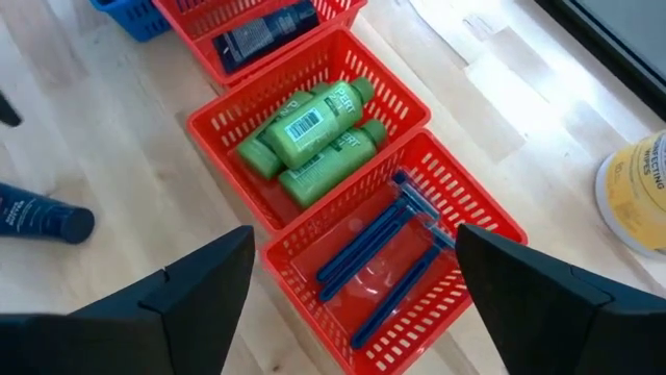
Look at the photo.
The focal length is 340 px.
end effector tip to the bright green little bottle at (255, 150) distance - 186 millimetres.
